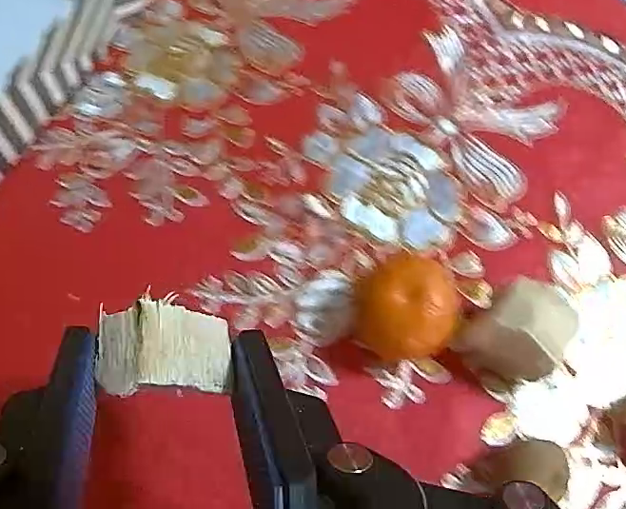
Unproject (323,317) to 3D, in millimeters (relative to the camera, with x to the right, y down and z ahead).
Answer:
(4, 21, 196)

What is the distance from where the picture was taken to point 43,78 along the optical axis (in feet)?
0.681

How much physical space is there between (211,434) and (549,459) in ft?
0.347

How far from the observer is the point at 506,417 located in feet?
0.601

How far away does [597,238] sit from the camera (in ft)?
0.682

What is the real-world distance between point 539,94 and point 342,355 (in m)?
0.140

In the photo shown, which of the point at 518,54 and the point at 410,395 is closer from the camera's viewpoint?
the point at 410,395

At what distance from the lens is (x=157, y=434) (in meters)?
0.179

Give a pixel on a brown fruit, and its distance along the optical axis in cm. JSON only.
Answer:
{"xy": [529, 463], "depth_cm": 15.7}

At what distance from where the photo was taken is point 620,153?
0.730 ft

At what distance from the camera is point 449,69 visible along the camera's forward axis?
0.780 ft

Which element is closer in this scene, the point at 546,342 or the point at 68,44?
the point at 546,342

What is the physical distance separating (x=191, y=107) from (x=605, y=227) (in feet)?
0.573

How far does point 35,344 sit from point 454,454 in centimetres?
14.8

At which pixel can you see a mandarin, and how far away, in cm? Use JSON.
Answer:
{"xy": [404, 304], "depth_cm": 17.1}

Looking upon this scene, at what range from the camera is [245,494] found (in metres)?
0.173

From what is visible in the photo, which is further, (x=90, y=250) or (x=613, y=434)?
(x=90, y=250)

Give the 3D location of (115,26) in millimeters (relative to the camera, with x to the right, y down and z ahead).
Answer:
(-86, -103, 237)

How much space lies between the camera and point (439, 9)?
25.1 cm
